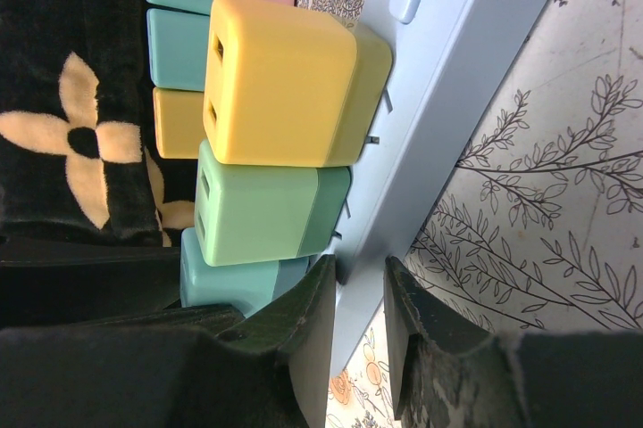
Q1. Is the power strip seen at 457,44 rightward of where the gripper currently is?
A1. Yes

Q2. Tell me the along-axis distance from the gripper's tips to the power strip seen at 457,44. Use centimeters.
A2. 1.0 cm

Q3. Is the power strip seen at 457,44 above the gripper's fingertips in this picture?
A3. Yes

